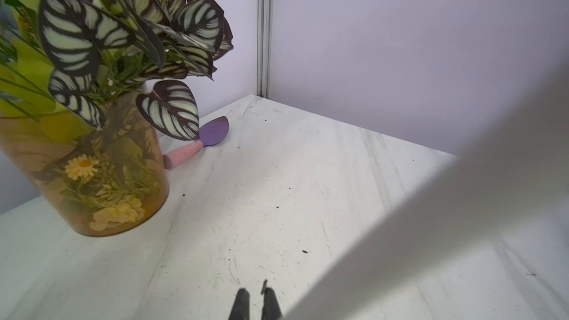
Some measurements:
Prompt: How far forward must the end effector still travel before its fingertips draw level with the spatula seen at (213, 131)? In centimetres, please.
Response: It's 42.0 centimeters.

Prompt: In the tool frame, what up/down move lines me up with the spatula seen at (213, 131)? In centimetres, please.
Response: Shift 4.2 centimeters down.

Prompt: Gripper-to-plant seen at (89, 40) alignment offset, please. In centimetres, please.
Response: Shift 10.8 centimeters left and 10.0 centimeters up.

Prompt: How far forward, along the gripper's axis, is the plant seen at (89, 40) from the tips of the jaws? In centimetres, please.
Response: The plant seen at (89, 40) is 9.7 centimeters ahead.

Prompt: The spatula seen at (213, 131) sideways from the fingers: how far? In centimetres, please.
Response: 10.1 centimeters left, approximately.

